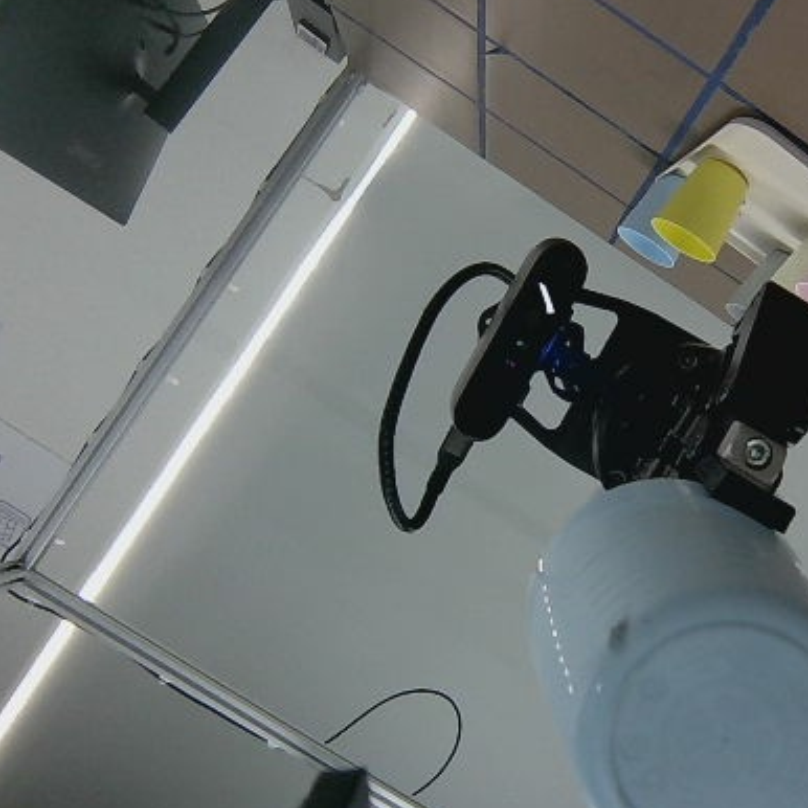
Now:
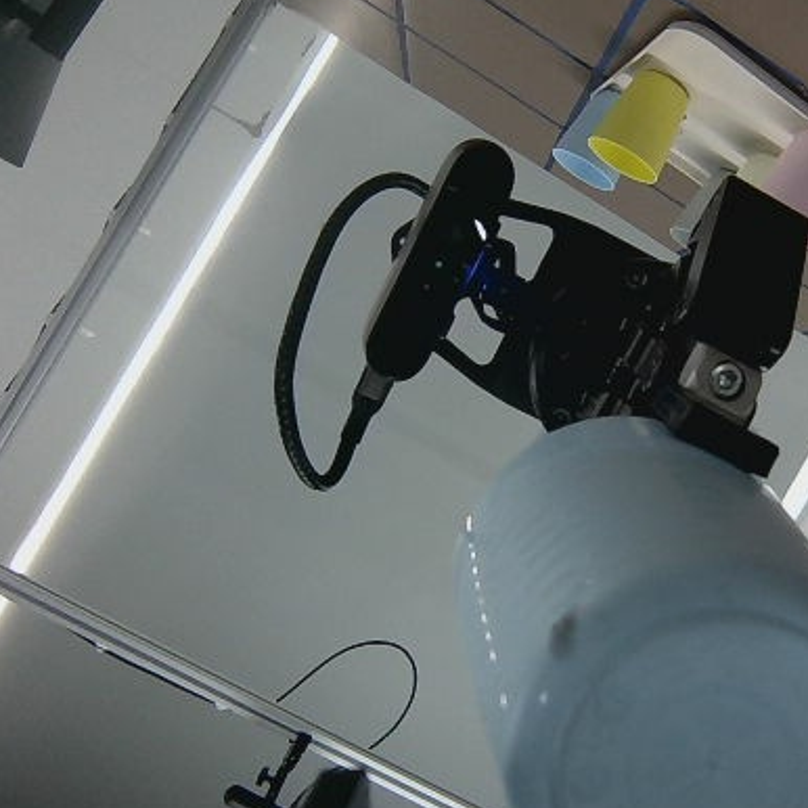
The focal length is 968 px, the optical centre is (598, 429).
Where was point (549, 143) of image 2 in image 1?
[614, 220]
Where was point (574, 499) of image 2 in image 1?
[633, 535]
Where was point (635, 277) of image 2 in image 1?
[687, 359]
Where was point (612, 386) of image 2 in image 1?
[662, 453]
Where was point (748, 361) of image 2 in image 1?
[776, 437]
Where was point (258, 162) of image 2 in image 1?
[336, 224]
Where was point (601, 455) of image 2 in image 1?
[655, 503]
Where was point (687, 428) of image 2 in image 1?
[721, 490]
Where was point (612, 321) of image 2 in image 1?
[667, 394]
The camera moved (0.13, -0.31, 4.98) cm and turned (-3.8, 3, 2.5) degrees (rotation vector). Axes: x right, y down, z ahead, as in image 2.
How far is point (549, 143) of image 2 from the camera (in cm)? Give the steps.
Same point in image 1: (614, 220)
Lens distortion: small
With the camera's turn undone = (614, 220) rotated by (3.8, -3, -2.5) degrees = (552, 152)
Shift in y = 152 - 143 = 9 px, too small to triangulate
Depth by eye ≈ 132.5 cm
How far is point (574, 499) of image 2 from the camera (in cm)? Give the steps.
Same point in image 1: (633, 535)
Lens distortion: small
With the camera's turn undone = (633, 535) rotated by (3.8, -3, -2.5) degrees = (585, 470)
Shift in y = 470 - 499 = -29 px
Pixels from centre = 470 - 429 = 41 px
Depth = (focal length * move down - pixels from centre * move ahead) / shift = (968 * (-0.31) - 41 * 4.98) / (-29) = (-300.08 - 204.18) / (-29) = -504.26 / (-29) = 17.4 cm
